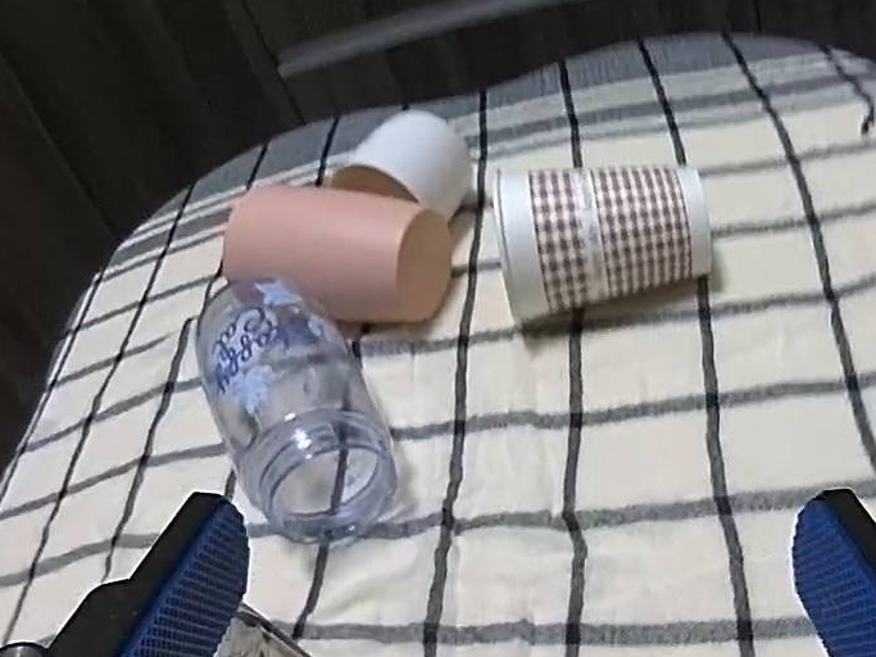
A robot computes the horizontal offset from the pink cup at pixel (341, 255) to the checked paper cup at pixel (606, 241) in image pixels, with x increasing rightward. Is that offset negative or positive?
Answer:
positive
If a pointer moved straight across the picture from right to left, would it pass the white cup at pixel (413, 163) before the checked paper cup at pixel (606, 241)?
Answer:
no
